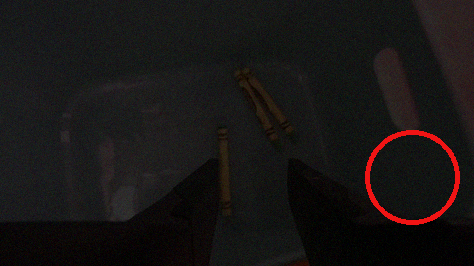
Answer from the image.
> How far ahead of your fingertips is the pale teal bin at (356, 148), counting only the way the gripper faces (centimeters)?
9.8 cm.
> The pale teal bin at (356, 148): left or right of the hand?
Right.
